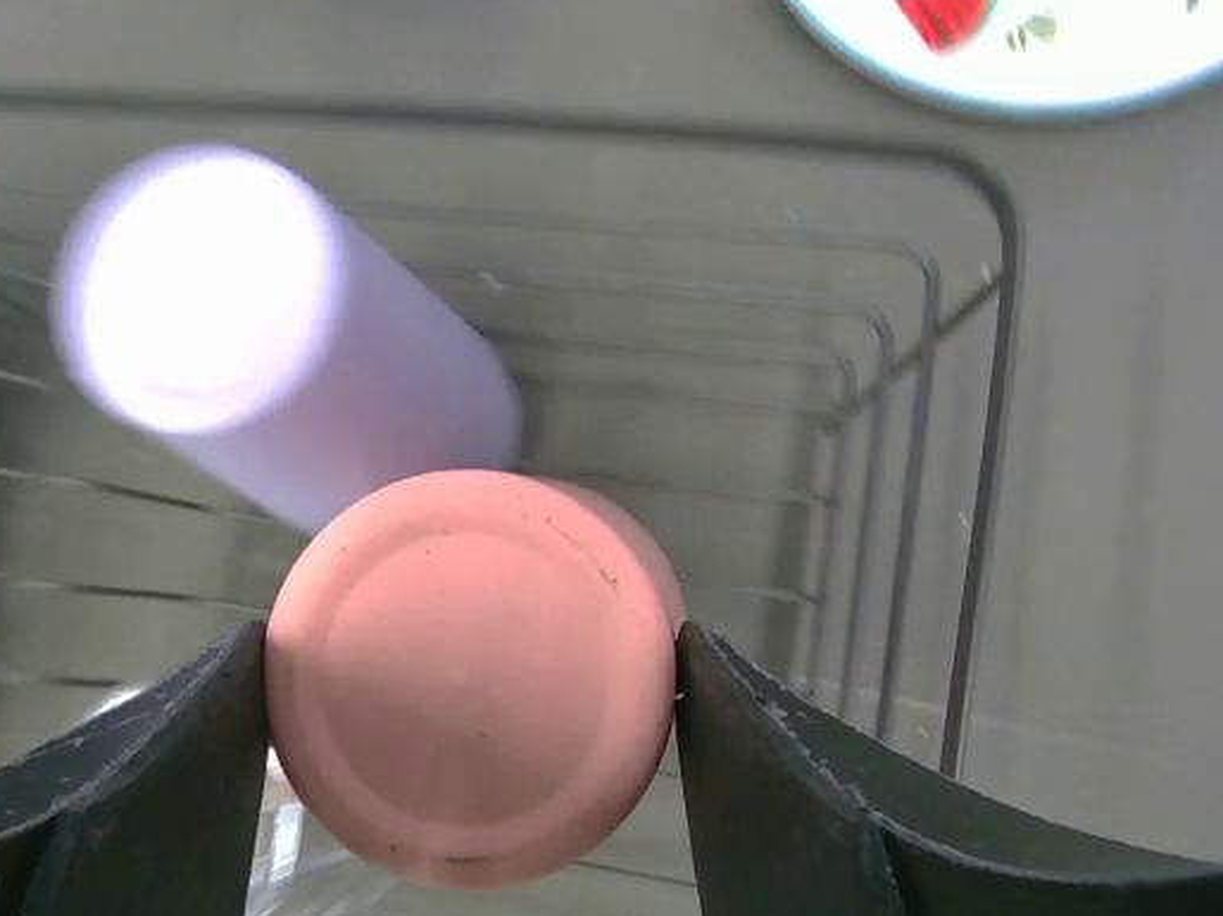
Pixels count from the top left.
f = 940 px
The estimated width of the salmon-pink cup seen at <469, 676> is 57 mm.
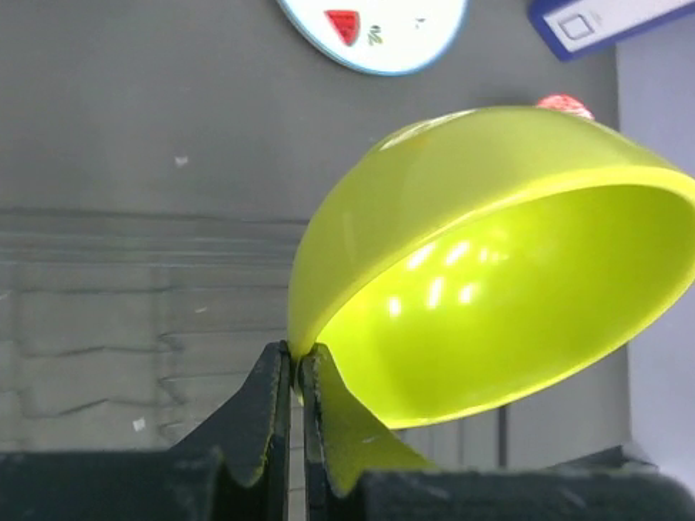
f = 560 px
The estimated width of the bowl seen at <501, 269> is 88 mm.
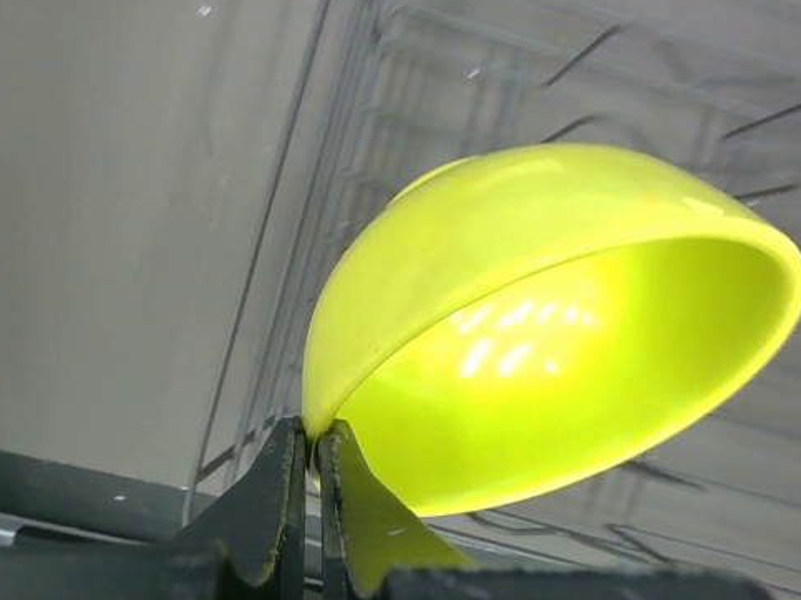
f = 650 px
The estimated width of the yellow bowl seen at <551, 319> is 91 mm.
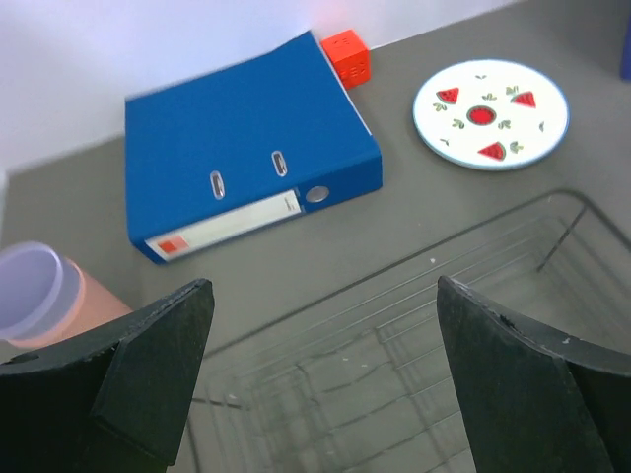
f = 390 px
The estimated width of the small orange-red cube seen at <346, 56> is 59 mm.
